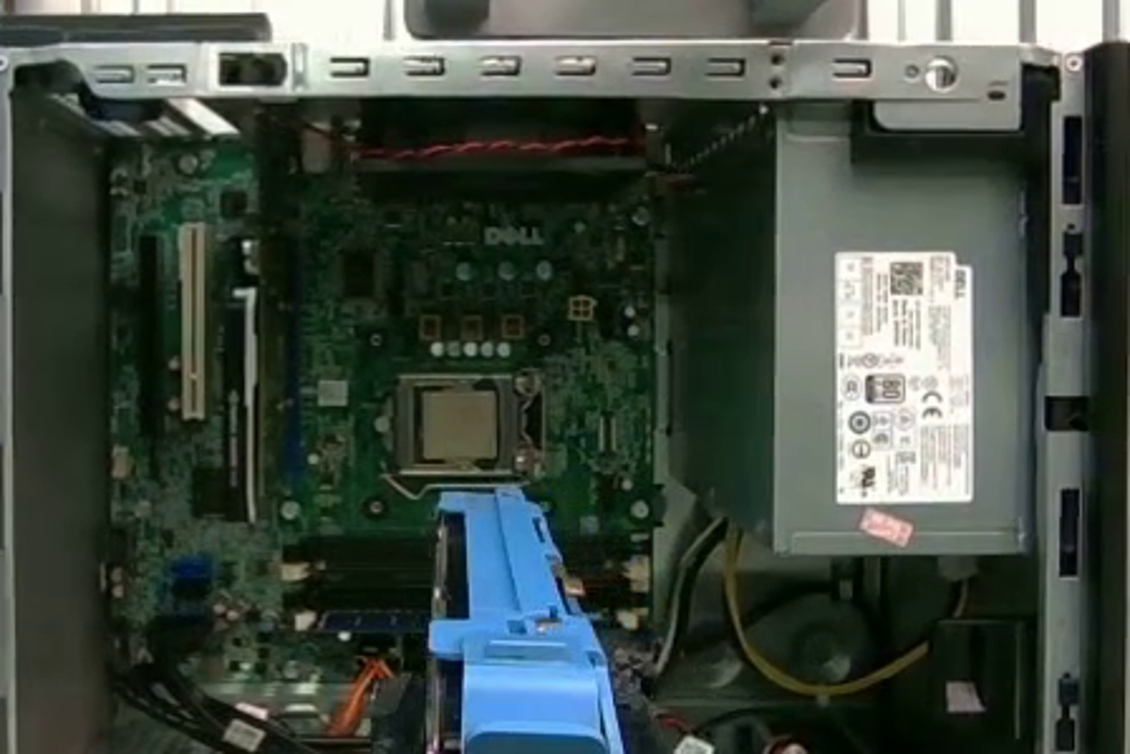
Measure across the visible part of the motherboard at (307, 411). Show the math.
Real size: about 24.3 cm
Opposite edges: (113, 410), (658, 413)
Size in pixels = sqrt((658 - 113)^2 + (413 - 410)^2) = 545 px
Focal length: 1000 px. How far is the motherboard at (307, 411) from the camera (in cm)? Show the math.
Depth = focal length * real size / size in pixels = 1000 * 24.3 / 545 = 44.6 cm
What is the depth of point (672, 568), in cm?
45.5
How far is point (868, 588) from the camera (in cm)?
45.8
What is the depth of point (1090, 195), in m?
0.30
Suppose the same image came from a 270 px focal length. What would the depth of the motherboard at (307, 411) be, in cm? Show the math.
Depth = focal length * real size / size in pixels = 270 * 24.3 / 545 = 12.0 cm
